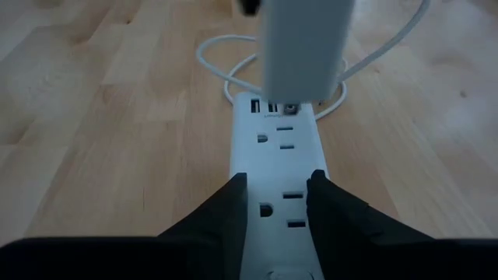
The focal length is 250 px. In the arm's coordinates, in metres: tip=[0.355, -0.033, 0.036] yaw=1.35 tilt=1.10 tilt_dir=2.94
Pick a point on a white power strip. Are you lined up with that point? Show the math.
White power strip: pixel (278, 148)
Going straight down, the gripper lands at: (276, 184)
Error right in the image ≈ 0.002 m
Error up in the image ≈ 0.018 m
Image right, in the arm's axes = (cos(yaw), sin(yaw)) = (cos(1.35), sin(1.35)) = (0.219, 0.976)
Image up, in the arm's axes = (-sin(yaw), cos(yaw)) = (-0.976, 0.219)
Move = error right × image right + error up × image up = 0.002 × (0.219, 0.976) + 0.018 × (-0.976, 0.219) = (-0.017, 0.006) m
Target = tip + move = (0.355, -0.033) + (-0.017, 0.006) = (0.338, -0.027) m
Length of the move = √((-0.017)² + 0.006²) = 0.018 m
Lined up (within 0.02 m)? 0.018 < 0.02, so yes
